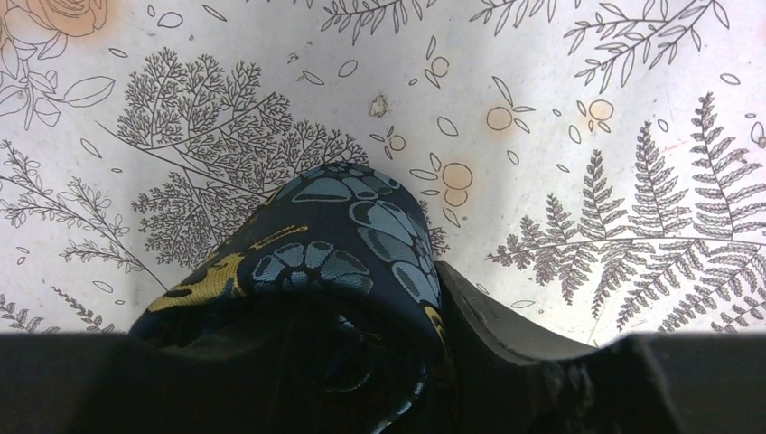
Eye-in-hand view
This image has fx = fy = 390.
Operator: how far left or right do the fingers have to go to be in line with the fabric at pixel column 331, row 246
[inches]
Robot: left by 0.5 inches
